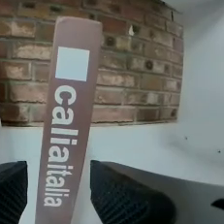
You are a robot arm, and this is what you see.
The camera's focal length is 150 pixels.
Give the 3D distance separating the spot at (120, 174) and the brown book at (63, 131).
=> 4.2 centimeters
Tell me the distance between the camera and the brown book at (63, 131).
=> 8.9 centimeters
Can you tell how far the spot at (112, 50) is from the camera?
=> 45.1 centimeters
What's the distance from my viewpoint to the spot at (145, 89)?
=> 55.8 centimeters
